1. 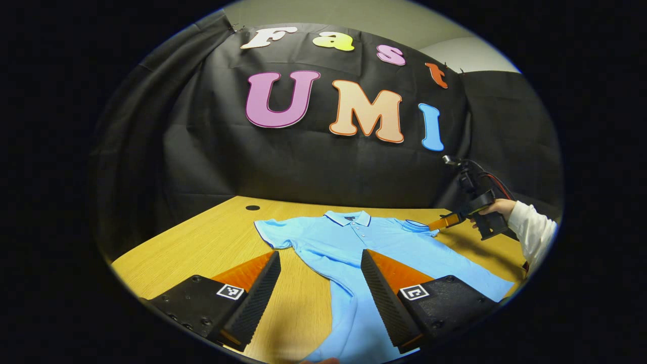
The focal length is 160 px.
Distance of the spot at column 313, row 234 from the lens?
386mm

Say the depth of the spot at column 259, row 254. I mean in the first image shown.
274mm

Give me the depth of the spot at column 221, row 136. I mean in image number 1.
553mm

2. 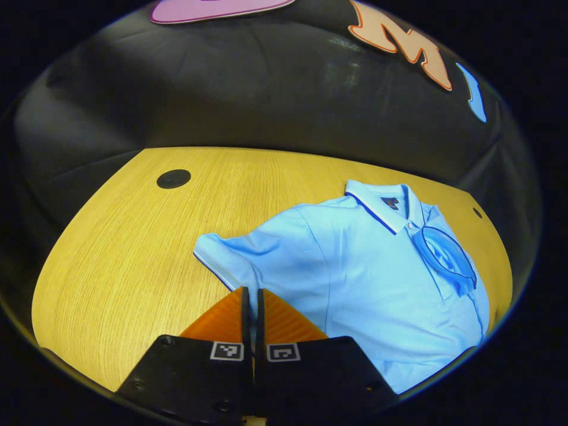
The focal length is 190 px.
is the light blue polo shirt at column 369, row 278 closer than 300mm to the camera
Yes

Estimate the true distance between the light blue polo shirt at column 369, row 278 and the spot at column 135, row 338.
219mm

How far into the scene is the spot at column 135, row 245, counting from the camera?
143mm

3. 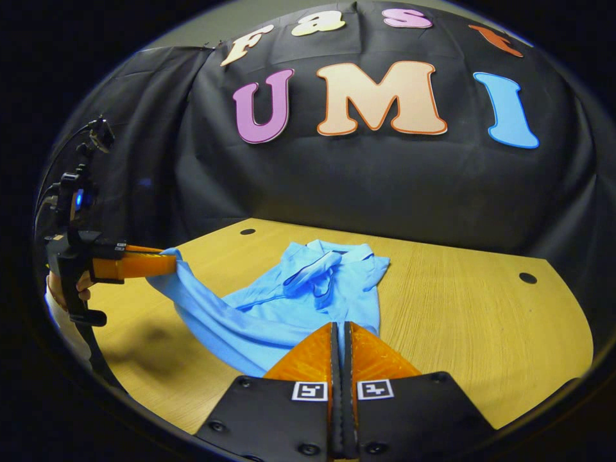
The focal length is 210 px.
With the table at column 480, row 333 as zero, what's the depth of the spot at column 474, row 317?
35mm

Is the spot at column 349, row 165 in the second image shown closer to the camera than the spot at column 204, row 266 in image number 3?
Yes

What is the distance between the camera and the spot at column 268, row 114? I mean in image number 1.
563mm

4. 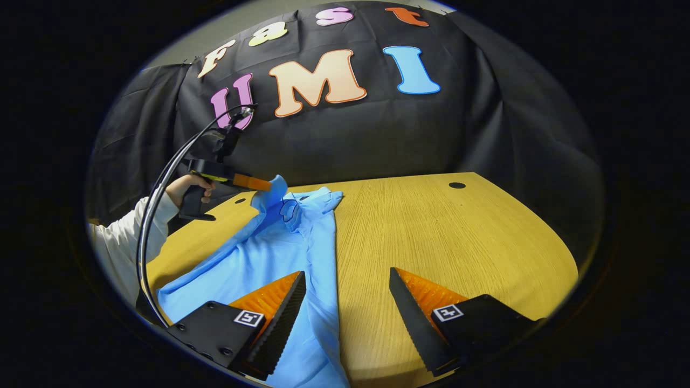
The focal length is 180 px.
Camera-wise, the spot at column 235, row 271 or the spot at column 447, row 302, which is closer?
The spot at column 447, row 302

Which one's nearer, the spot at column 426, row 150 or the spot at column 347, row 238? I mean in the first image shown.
The spot at column 347, row 238

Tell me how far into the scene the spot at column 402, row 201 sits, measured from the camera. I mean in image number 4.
433mm

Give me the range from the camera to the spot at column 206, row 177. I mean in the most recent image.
233mm

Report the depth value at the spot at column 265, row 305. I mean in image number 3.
324mm

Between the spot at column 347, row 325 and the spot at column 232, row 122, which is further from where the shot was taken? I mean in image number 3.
The spot at column 232, row 122

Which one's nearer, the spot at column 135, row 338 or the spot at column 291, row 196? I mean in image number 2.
The spot at column 135, row 338

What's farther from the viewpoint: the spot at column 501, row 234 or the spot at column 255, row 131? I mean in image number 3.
The spot at column 255, row 131

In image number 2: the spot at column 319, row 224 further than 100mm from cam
Yes

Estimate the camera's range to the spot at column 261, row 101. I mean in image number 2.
263mm

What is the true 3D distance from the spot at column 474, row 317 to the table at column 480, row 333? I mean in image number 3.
40mm

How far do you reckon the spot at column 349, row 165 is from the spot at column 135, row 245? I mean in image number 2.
380mm

